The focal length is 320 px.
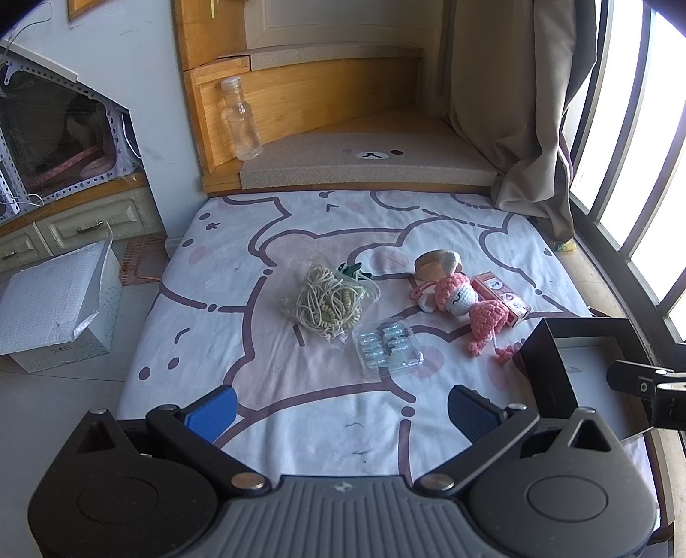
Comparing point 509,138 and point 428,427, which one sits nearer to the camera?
point 428,427

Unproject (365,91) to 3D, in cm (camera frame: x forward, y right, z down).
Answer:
(75.9, 6.8, -63.9)

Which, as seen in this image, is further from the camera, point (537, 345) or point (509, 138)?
point (509, 138)

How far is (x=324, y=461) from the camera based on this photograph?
0.291 meters

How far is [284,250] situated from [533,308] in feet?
1.304

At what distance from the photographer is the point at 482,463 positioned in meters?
0.065

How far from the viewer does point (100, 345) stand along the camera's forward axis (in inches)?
20.84

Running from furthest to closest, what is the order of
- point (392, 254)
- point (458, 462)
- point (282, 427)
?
1. point (392, 254)
2. point (282, 427)
3. point (458, 462)

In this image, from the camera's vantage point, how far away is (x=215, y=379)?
346 mm

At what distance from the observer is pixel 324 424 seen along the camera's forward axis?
0.316 meters

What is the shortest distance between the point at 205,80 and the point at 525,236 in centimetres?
68.0

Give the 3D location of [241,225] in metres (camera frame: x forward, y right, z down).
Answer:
(0.539, -0.181, -0.157)

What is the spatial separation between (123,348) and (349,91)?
845mm

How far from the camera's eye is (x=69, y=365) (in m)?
0.519

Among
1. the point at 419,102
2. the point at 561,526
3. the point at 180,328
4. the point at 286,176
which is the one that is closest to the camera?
the point at 561,526

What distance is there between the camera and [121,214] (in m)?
0.643

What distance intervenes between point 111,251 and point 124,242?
0.077 metres

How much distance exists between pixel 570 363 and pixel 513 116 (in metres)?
0.539

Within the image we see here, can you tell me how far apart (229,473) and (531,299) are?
19.50 inches

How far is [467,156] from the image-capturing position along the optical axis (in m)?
0.626

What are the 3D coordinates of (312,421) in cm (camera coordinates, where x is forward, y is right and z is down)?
(31.7, -3.1, 11.2)

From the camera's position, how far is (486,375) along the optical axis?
1.150 ft

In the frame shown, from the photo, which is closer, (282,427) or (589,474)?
(589,474)
